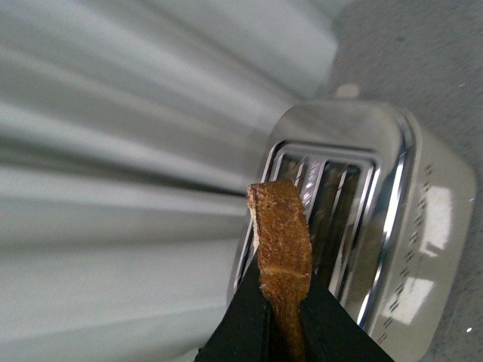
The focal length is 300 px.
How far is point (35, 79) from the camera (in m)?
0.298
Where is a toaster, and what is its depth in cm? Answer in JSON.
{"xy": [388, 194], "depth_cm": 20.5}
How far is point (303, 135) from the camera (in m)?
0.270
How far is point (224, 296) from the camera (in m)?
0.438
